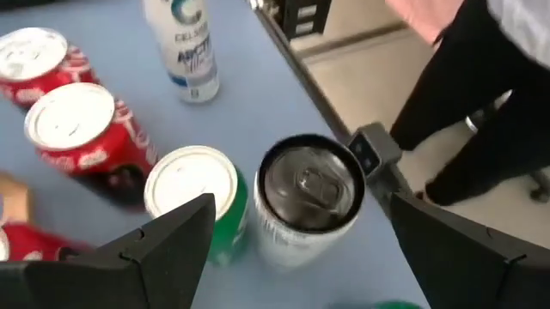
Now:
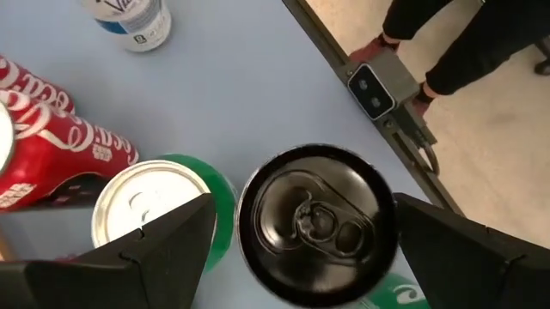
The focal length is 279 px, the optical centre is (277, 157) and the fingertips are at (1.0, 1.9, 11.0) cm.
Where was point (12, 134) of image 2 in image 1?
[112, 115]
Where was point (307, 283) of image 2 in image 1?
[299, 220]
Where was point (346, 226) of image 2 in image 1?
[330, 185]
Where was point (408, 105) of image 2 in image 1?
[393, 166]
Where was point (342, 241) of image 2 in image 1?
[327, 194]
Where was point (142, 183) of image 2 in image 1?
[187, 162]
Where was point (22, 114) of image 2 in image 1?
[120, 108]
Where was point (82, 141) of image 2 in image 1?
[144, 140]
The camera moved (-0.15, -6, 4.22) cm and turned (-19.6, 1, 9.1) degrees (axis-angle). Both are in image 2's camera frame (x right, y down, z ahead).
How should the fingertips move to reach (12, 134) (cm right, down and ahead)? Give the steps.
In image 1: (112, 115)
Lens distortion: small
Without the rotation = (112, 115) rotated by (19.6, -1, -9.1) degrees = (75, 39)
Shift in y = 39 - 134 = -95 px
Pixels from centre = 39 - 157 = -118 px
Depth = (focal length × move down - pixels from centre × move ahead) / shift = (279 × (-6) - (-118) × 4.22) / (-95) = (-1674 - (-497.96)) / (-95) = -1176.04 / (-95) = 12.4 cm
Right of the camera = (x - centre x) × depth / focal length = (12 - 277) × 12.4 / 279 = -11.8 cm
Down from the camera = (y - centre y) × depth / focal length = (134 - 157) × 12.4 / 279 = -1.0 cm
Offset = (right, down, depth) - fingertips = (-11.8, -1.0, 12.4) - (1.0, 1.9, 11.0) = (-12.8, -2.9, 1.4) cm
Between the fingers? no
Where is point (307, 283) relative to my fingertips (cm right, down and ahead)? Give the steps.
In image 1: (299, 220)
Lens distortion: small
Without the rotation = (299, 220) rotated by (19.6, -1, -9.1) degrees = (296, 120)
Shift in y = 120 - 283 = -163 px
Pixels from centre = 120 - 157 = -37 px
Depth = (focal length × move down - pixels from centre × move ahead) / shift = (279 × (-6) - (-37) × 4.22) / (-163) = (-1674 - (-156.14)) / (-163) = -1517.86 / (-163) = 9.3 cm
Right of the camera = (x - centre x) × depth / focal length = (307 - 277) × 9.3 / 279 = 1.0 cm
Down from the camera = (y - centre y) × depth / focal length = (283 - 157) × 9.3 / 279 = 4.2 cm
Offset = (right, down, depth) - fingertips = (1.0, 4.2, 9.3) - (1.0, 1.9, 11.0) = (0.0, 2.3, -1.7) cm
Between the fingers? maybe
